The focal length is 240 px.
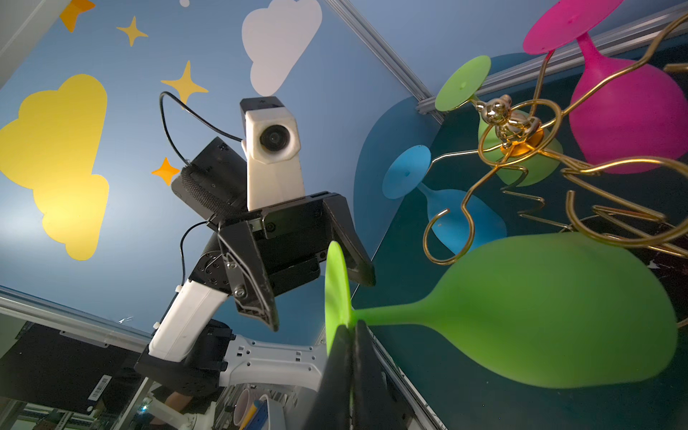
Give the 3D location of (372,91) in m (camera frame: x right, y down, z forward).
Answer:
(0.087, -0.327, 0.814)

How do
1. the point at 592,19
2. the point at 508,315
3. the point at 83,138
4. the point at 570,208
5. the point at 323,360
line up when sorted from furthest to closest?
the point at 83,138 → the point at 323,360 → the point at 592,19 → the point at 570,208 → the point at 508,315

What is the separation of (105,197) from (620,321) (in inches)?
33.12

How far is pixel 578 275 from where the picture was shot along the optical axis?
11.9cm

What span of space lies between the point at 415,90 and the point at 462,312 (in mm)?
860

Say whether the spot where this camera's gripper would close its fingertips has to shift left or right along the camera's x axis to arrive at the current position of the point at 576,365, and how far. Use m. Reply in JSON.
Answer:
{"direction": "right", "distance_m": 0.103}

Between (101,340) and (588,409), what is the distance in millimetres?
926

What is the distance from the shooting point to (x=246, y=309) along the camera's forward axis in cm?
17.8

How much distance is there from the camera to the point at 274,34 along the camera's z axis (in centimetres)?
68.3

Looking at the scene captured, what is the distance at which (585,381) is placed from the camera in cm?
10.8

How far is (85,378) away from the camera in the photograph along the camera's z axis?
0.641m

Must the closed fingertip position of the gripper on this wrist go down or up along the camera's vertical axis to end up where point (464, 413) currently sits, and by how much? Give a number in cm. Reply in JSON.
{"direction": "down", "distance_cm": 28.3}

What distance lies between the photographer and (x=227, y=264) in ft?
0.576

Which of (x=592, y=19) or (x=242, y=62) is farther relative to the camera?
(x=242, y=62)

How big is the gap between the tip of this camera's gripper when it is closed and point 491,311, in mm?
72

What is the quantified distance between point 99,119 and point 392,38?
79.4 cm

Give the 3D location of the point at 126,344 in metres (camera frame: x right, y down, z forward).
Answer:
(-0.544, 0.345, 0.601)

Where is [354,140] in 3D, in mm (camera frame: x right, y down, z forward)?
(29, -175, 809)

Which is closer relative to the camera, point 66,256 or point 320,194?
point 320,194

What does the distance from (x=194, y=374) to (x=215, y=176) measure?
1.134 ft

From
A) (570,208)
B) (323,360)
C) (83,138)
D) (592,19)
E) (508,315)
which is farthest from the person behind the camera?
(83,138)

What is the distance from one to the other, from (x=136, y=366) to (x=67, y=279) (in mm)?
391

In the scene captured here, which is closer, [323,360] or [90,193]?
[323,360]

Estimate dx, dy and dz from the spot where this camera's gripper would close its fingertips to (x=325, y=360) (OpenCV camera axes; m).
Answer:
(-0.040, 0.254, 0.384)

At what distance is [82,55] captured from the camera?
53.6 cm

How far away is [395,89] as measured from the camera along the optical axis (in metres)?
0.847

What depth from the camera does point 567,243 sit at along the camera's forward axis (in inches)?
5.25
